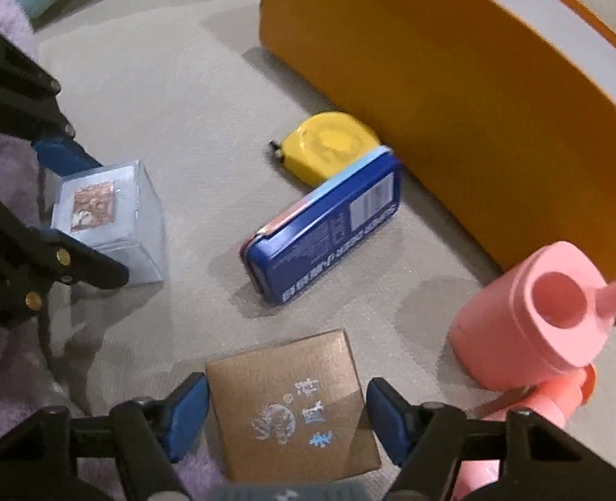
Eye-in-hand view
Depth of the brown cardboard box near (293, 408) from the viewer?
About 4.8 inches.

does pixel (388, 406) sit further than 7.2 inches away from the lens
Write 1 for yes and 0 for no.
0

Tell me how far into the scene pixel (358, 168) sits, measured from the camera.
It's about 6.5 inches away.

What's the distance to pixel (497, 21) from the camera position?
4.7 inches or so.

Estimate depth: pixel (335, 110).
Somewhere near 9.2 inches.

